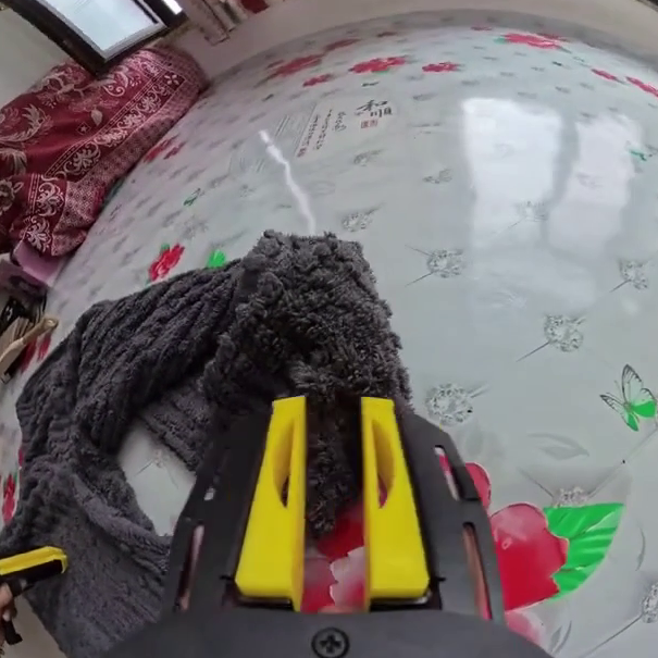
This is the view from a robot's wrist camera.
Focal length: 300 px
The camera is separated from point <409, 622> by 0.035 m.
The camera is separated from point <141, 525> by 0.256 m.
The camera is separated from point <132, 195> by 0.842 m.
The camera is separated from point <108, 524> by 0.227 m.
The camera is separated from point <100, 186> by 0.927 m.
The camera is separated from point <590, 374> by 0.202 m.
